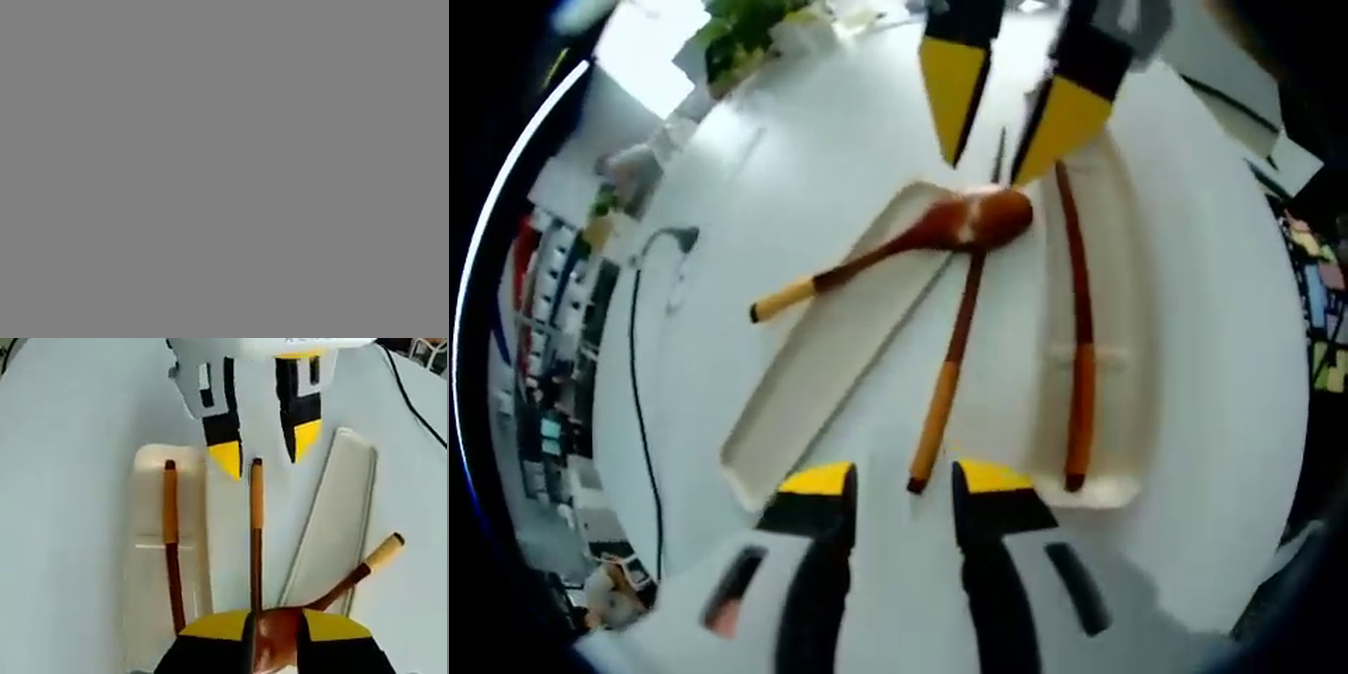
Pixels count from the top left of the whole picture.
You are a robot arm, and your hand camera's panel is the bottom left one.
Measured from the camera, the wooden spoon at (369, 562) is 20 centimetres away.
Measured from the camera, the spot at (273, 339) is 6 centimetres away.
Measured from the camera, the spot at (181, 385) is 14 centimetres away.
